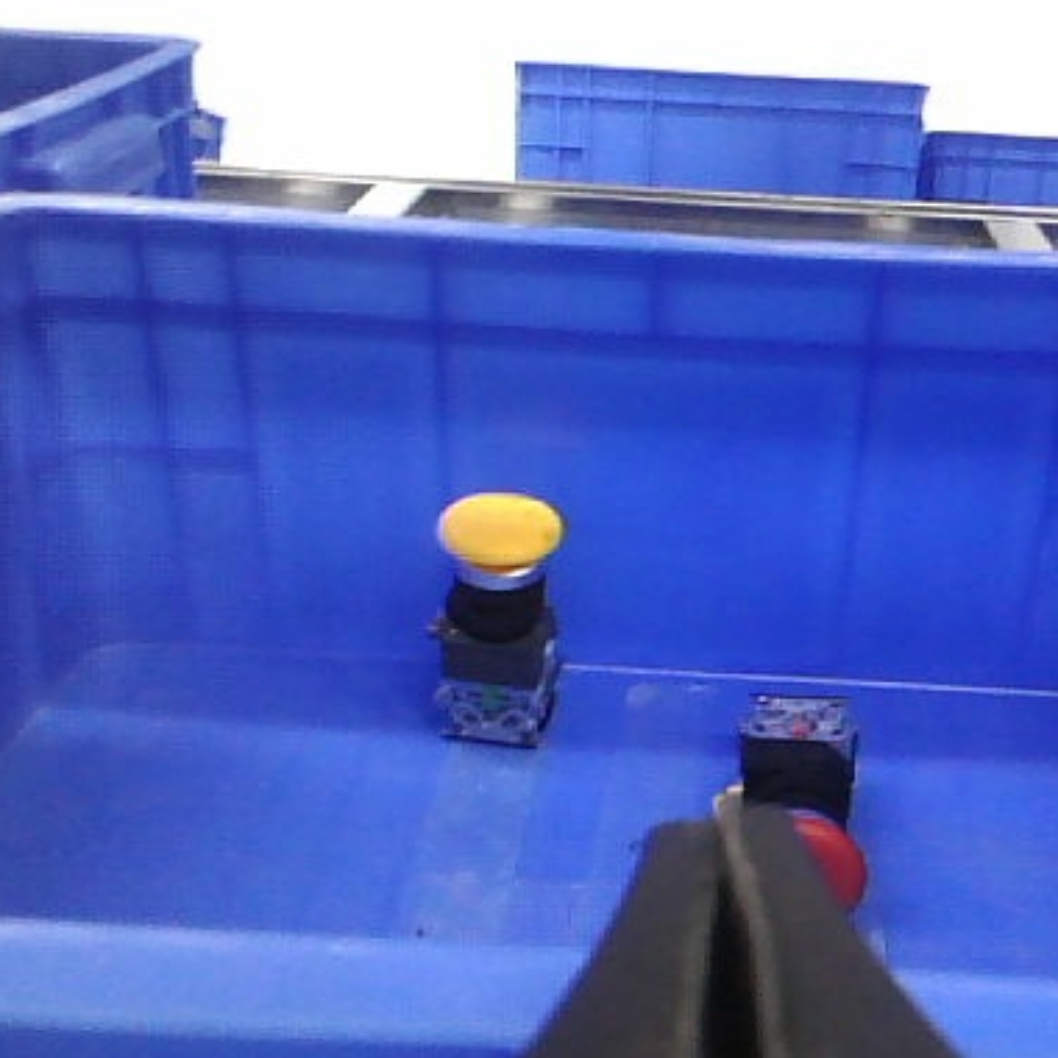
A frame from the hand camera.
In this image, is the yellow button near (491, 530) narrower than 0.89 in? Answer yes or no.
no
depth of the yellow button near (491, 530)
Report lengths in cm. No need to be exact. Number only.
43
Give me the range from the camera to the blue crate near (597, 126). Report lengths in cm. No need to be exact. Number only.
147
